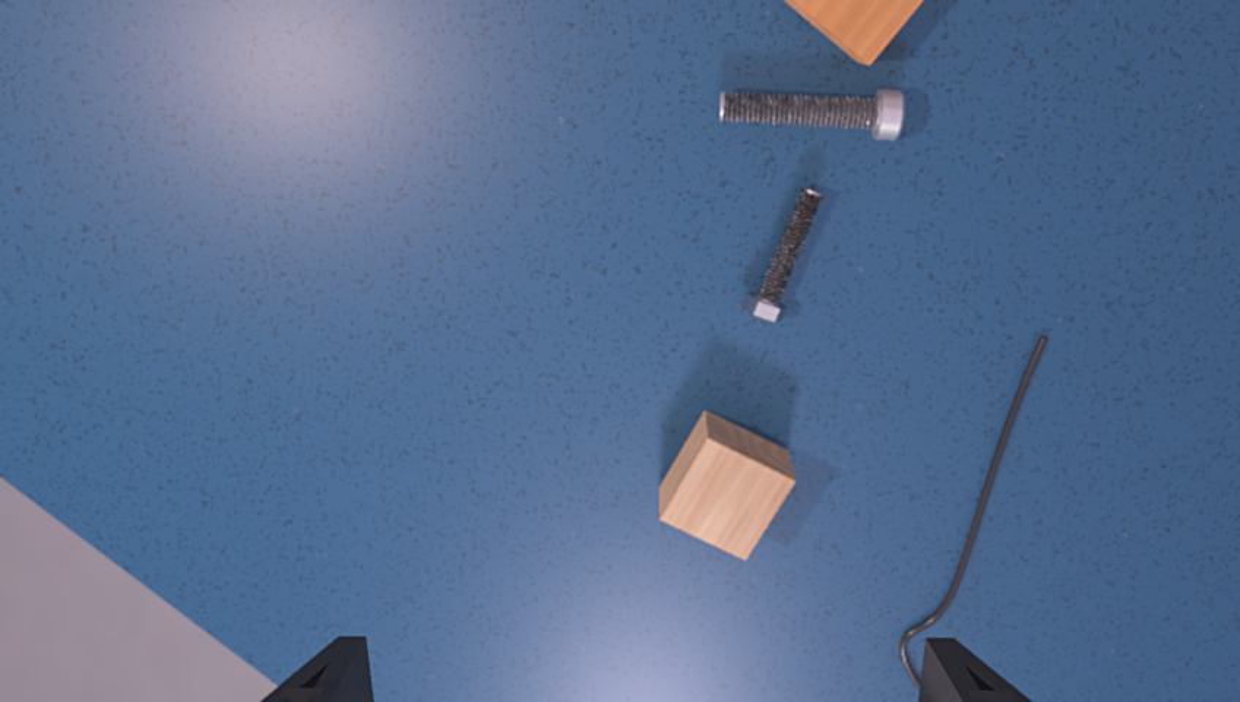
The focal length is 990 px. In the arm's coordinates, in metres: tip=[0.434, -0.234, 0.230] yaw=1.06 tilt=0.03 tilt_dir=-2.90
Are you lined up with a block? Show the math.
Block: at (726, 486)
Going straight down, the gripper lands at: (656, 255)
Gap right in the image ≈ 0.028 m
Gap up in the image ≈ -0.090 m
Image right, in the arm's axes = (cos(yaw), sin(yaw)) = (cos(1.06), sin(1.06)) = (0.489, 0.872)
Image up, in the arm's axes = (-sin(yaw), cos(yaw)) = (-0.872, 0.489)
Move = gap right × image right + gap up × image up = 0.028 × (0.489, 0.872) + (-0.090) × (-0.872, 0.489) = (0.092, -0.020) m
Target = tip + move = (0.434, -0.234) + (0.092, -0.020) = (0.526, -0.254) m
Distance to move = √(0.092² + (-0.020)²) = 0.094 m
Lined up (within 0.02 m)? 0.094 ≥ 0.02, so no
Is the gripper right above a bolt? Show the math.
Bolt: at (784, 259)
Going straight down, the gripper lands at: (656, 255)
Gap right in the image ≈ 0.051 m
Gap up in the image ≈ 0.001 m
Image right, in the arm's axes = (cos(yaw), sin(yaw)) = (cos(1.06), sin(1.06)) = (0.489, 0.872)
Image up, in the arm's axes = (-sin(yaw), cos(yaw)) = (-0.872, 0.489)
Move = gap right × image right + gap up × image up = 0.051 × (0.489, 0.872) + 0.001 × (-0.872, 0.489) = (0.024, 0.045) m
Target = tip + move = (0.434, -0.234) + (0.024, 0.045) = (0.458, -0.189) m
Distance to move = √(0.024² + 0.045²) = 0.051 m
Lined up (within 0.02 m)? 0.051 ≥ 0.02, so no
